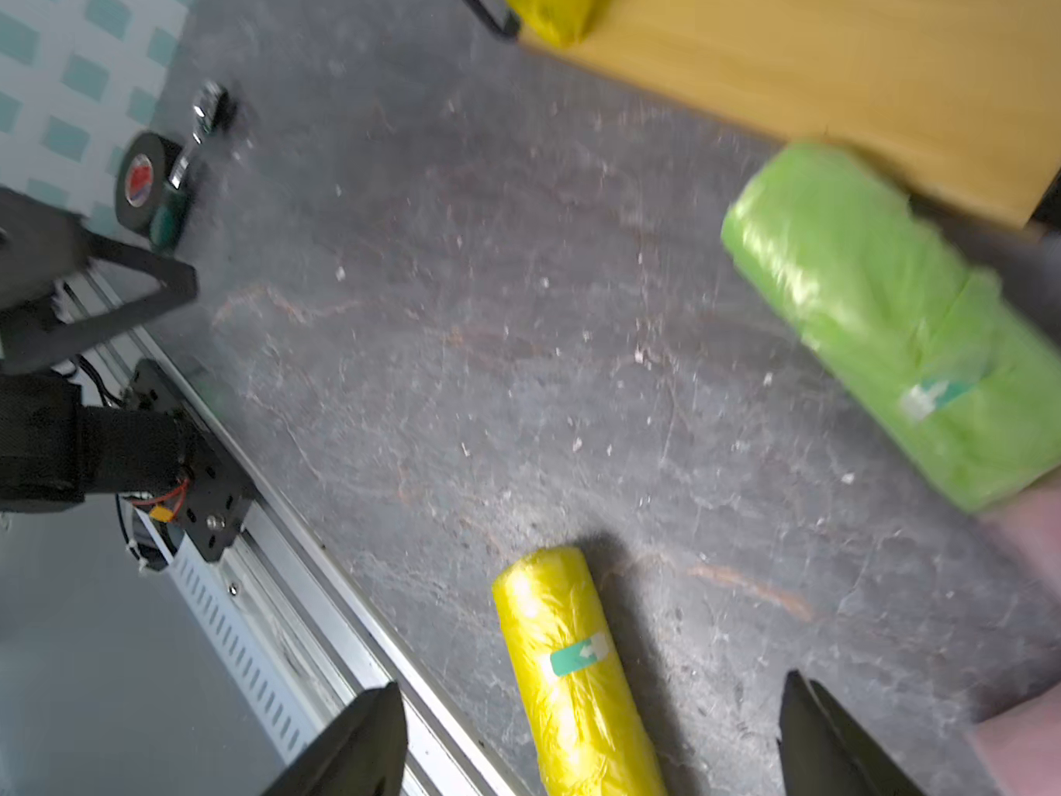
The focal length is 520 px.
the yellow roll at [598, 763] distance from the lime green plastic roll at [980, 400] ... 0.195m.
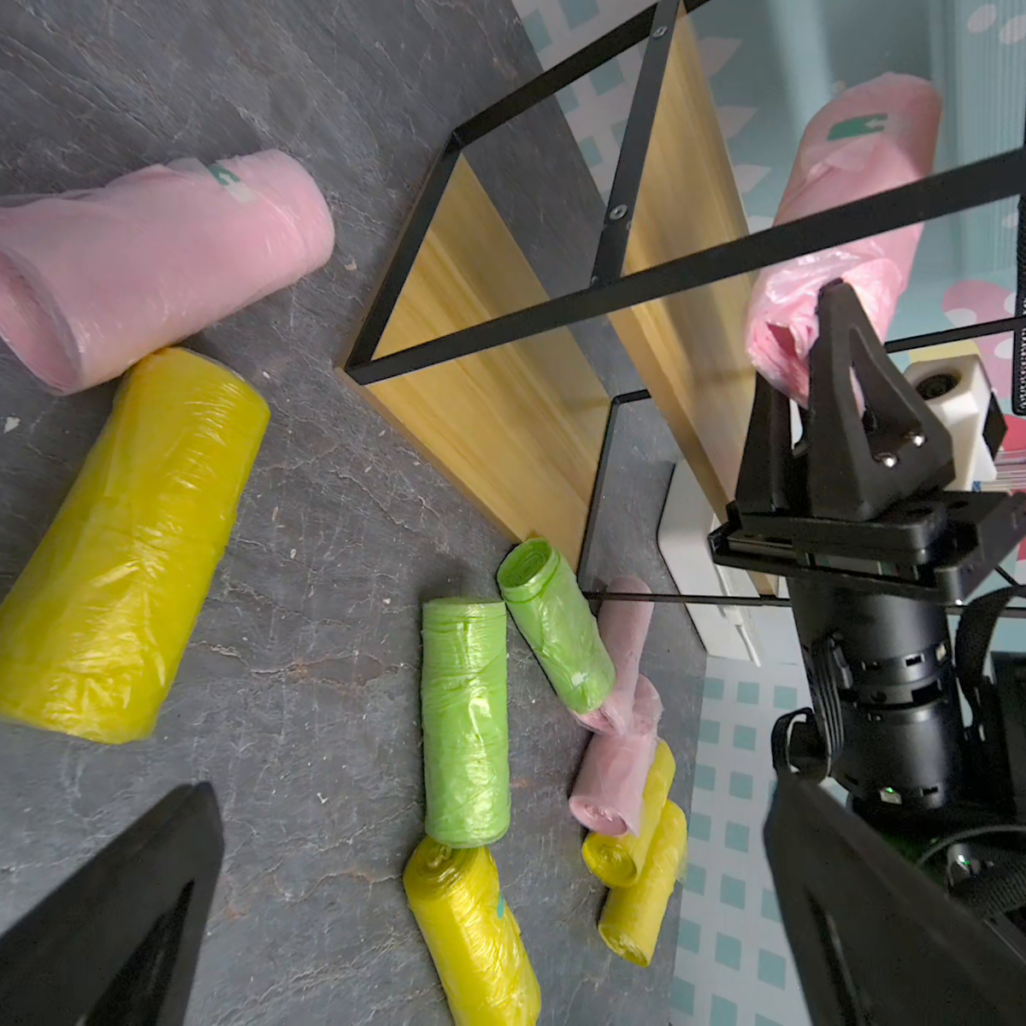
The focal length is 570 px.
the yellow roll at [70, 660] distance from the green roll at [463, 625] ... 0.201m.
